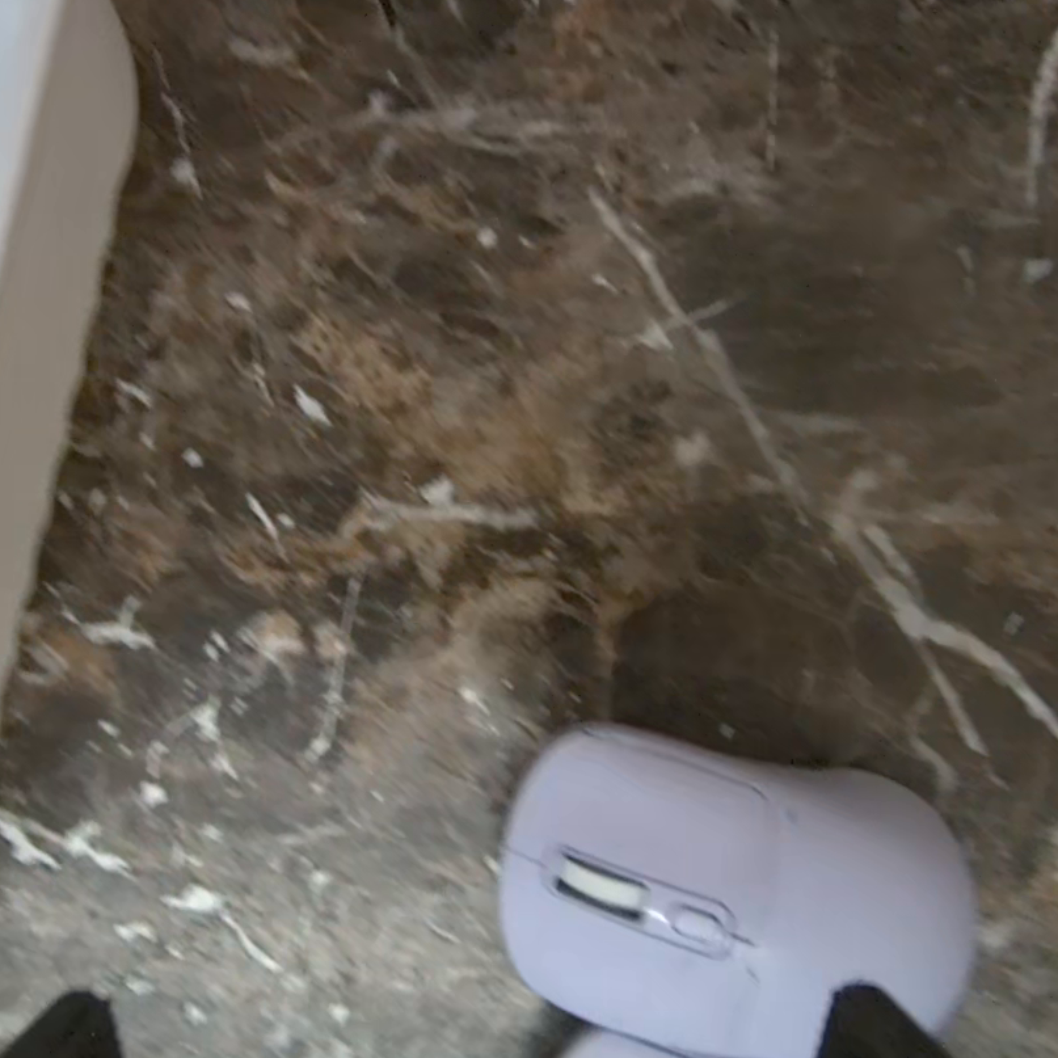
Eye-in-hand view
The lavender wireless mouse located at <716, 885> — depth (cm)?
around 17.6 cm
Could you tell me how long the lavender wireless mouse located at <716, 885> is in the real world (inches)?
around 3.9 in
